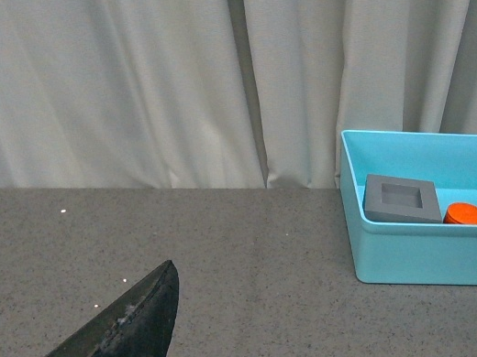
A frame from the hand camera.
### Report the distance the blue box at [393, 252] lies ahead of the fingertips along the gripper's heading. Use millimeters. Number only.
248

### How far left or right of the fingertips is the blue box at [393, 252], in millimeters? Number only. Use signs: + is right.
104

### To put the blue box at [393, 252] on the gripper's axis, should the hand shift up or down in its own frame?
down

